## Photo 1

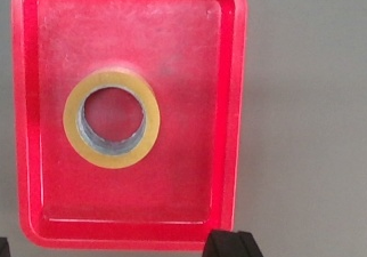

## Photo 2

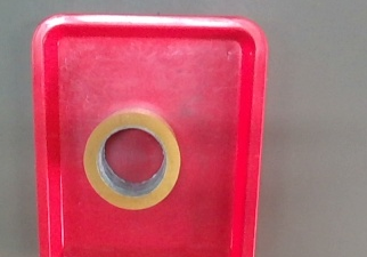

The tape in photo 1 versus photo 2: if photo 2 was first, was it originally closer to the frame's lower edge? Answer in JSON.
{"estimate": "yes"}
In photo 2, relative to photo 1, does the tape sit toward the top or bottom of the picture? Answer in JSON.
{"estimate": "bottom"}
